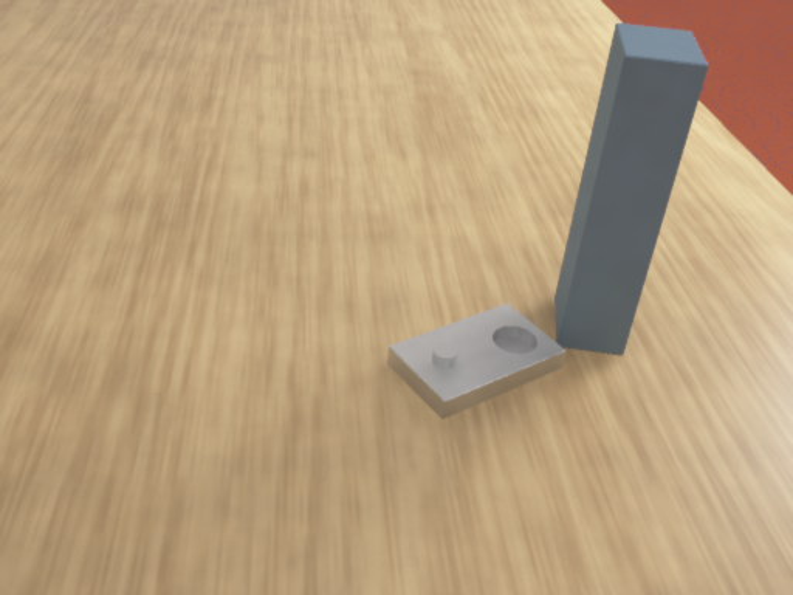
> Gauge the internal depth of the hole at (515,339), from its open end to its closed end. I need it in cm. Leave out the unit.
0.9
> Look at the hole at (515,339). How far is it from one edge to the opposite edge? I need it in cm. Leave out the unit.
2.7
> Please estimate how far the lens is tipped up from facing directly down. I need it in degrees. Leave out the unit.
55
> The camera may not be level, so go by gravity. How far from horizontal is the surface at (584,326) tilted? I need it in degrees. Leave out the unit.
90
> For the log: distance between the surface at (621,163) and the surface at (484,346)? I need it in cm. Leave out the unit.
13.1
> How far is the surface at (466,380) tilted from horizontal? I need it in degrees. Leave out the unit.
1
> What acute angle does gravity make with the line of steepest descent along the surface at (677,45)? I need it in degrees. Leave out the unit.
90
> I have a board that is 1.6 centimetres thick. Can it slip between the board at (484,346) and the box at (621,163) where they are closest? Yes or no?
no
